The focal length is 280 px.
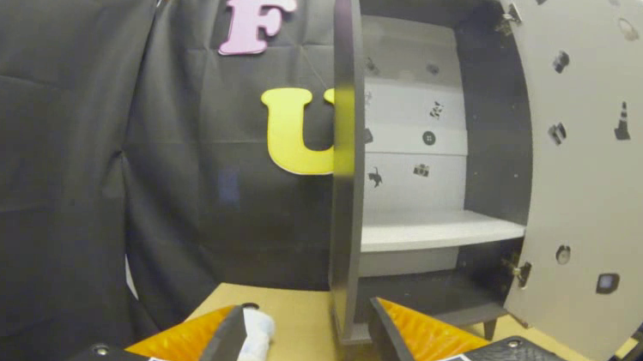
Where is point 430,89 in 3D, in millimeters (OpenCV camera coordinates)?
(313, -289, 696)

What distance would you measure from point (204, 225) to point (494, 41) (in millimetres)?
1057

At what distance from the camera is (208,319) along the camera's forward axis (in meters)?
0.120

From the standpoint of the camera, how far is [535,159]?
418mm

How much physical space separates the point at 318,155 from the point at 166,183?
20.62 inches

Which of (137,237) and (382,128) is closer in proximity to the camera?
(382,128)

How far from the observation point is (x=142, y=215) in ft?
2.667

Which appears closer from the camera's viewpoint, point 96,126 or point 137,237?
point 96,126

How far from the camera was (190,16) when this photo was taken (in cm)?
82.9

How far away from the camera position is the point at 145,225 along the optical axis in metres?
0.819

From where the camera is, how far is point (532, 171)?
429 millimetres

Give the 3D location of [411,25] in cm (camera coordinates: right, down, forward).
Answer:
(28.5, -53.4, 68.1)

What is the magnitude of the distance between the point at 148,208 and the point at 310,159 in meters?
0.602

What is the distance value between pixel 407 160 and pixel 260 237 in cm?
52.9

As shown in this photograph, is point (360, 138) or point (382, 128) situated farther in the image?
point (382, 128)

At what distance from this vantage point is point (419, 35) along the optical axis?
26.94 inches

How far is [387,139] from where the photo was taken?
0.702 metres

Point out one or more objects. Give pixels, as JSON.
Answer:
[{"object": "cabinet", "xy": [348, 147]}]
